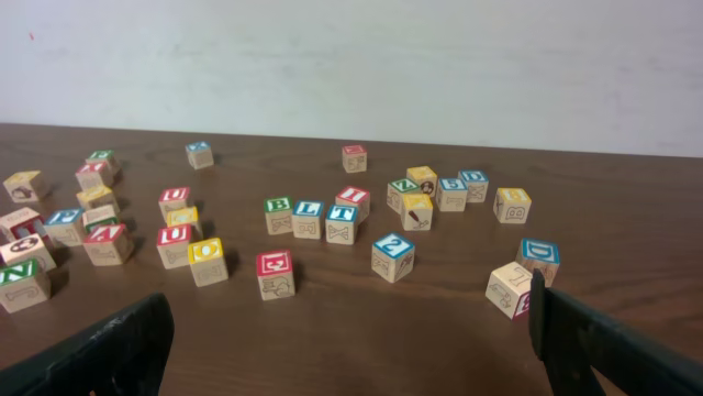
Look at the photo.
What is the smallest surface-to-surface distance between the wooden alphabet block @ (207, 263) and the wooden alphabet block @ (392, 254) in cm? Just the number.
14
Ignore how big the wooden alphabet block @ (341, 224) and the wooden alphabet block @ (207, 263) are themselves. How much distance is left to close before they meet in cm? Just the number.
10
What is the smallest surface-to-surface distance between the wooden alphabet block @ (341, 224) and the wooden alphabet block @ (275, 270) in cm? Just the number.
6
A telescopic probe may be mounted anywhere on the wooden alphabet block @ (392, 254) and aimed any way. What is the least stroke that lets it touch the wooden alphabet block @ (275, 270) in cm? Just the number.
8
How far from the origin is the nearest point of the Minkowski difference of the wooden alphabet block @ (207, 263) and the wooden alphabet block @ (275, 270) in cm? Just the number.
3
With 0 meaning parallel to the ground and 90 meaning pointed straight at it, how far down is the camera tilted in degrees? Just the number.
32
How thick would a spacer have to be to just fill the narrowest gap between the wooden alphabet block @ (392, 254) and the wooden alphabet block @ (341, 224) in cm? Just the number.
4
